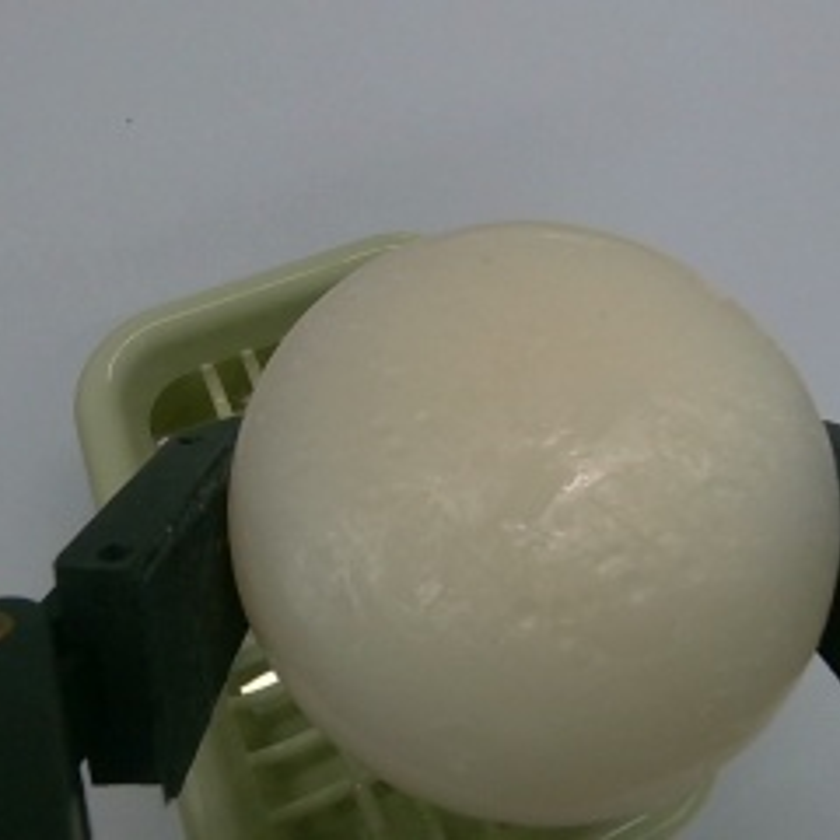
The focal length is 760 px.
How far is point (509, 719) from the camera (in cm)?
6.6
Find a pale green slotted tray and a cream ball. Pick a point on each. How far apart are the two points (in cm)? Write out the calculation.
Pale green slotted tray: pixel (278, 789), depth ≈ 12.7 cm
Cream ball: pixel (533, 502), depth ≈ 6.8 cm
Offset across the image ≈ 6.5 cm
Depth offset = 12.7 - 6.8 = 5.9 cm
Distance = sqrt(offset across the image^2 + depth offset^2) = sqrt(6.5^2 + 5.9^2) = 8.8 cm
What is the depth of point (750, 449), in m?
0.073
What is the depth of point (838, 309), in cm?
19.3
